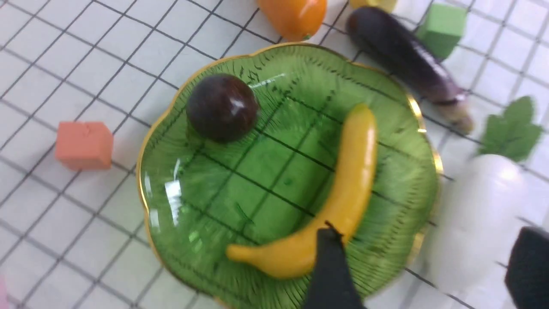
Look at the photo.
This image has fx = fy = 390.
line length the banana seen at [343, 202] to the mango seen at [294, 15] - 17.4 cm.
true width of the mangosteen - 5.6 cm.
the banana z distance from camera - 30.0 cm.
